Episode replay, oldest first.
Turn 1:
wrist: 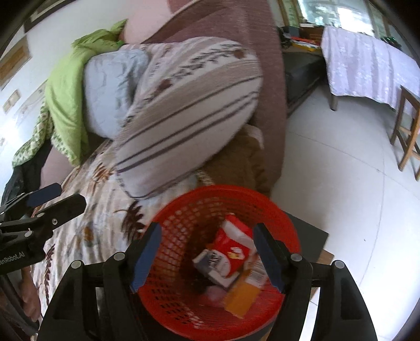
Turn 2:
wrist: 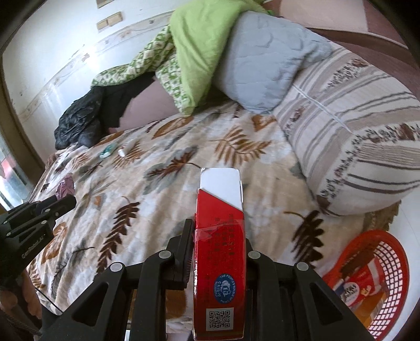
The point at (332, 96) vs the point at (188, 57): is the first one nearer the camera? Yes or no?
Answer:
yes
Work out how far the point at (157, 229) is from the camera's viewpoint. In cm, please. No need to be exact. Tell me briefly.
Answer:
About 26 cm from the camera.
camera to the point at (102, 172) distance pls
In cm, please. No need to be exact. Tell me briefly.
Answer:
Depth: 44 cm.
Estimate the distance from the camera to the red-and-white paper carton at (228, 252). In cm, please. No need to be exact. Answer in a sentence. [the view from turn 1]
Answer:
The red-and-white paper carton at (228, 252) sits about 23 cm away.
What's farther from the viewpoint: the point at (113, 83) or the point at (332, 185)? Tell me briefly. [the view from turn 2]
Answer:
Farther: the point at (113, 83)
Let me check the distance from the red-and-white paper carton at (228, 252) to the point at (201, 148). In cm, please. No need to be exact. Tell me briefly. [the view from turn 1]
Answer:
Somewhere around 16 cm.
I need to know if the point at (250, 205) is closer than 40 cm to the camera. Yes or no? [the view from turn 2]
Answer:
yes
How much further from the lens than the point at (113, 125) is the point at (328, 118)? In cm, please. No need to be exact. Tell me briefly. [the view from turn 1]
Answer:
40 cm farther.
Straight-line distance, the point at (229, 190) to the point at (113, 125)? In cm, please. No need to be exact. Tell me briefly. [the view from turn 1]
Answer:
About 54 cm apart.
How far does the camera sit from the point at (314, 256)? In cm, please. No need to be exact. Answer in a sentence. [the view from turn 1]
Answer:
It's about 26 cm away.
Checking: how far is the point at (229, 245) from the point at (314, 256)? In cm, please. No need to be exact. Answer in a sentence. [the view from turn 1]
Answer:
The distance is about 21 cm.
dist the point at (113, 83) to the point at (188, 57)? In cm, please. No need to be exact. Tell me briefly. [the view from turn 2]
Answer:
About 46 cm apart.
